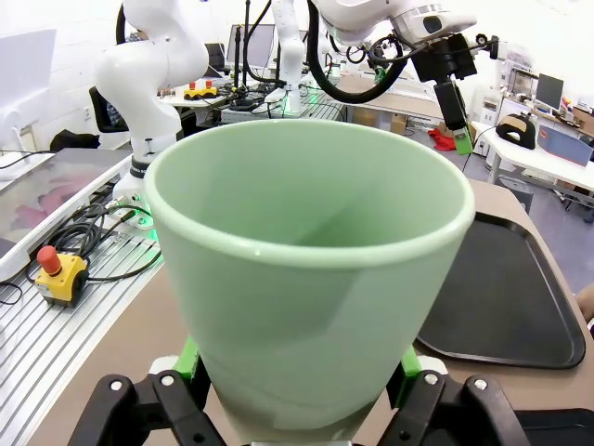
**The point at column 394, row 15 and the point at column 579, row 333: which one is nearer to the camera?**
the point at column 579, row 333

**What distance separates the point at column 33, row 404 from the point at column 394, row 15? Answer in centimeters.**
75 cm

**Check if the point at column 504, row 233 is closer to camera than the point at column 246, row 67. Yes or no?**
yes

